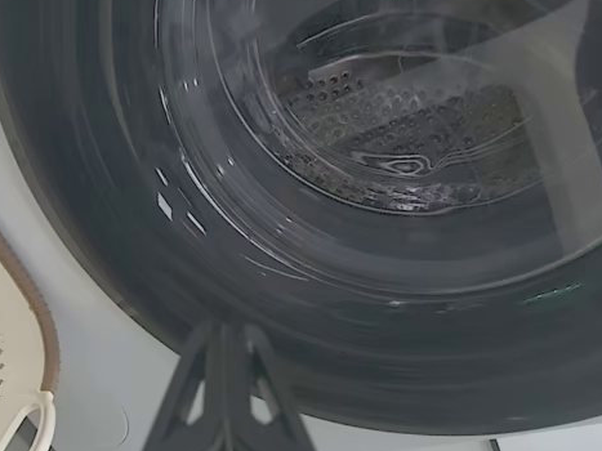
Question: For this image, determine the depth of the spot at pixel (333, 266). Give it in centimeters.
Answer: 45.1 cm

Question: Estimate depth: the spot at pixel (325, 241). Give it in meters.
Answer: 0.455 m

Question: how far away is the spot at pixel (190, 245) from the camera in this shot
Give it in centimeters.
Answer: 43.8 cm

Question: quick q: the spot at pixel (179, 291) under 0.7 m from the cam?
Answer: Yep

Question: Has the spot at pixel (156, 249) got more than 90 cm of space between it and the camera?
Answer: Nope

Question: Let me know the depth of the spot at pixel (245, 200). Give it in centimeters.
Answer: 45.0 cm

